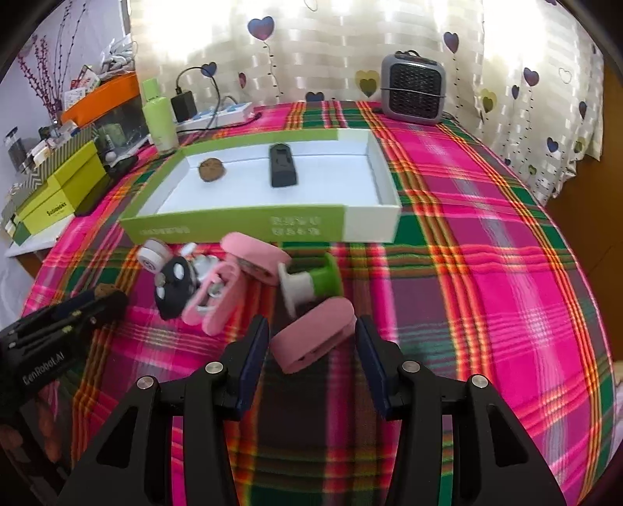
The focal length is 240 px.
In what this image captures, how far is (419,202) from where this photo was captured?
7.96 inches

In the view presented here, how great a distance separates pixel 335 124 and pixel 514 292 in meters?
0.350

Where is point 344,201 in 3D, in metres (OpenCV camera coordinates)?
(0.031, -0.053, 0.207)

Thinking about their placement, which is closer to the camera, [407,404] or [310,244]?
[407,404]

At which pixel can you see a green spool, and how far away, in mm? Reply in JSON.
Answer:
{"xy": [312, 282], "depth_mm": 129}

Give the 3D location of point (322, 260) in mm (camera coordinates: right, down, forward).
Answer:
(9, -1, 168)

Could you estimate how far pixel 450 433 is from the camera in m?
0.088

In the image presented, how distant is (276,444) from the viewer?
95mm

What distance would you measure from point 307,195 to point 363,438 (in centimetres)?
19.7

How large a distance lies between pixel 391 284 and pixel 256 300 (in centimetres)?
8.9

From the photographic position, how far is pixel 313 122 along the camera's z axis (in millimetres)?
359

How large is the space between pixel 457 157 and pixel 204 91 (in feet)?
2.016

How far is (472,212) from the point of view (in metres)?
0.191

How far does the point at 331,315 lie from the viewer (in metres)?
0.116

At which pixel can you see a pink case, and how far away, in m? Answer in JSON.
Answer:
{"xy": [313, 334], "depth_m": 0.113}

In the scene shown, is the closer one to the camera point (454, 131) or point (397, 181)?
point (397, 181)

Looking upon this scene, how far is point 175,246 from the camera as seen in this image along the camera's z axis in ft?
0.618

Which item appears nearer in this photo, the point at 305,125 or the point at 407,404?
the point at 407,404

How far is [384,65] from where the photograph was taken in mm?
296
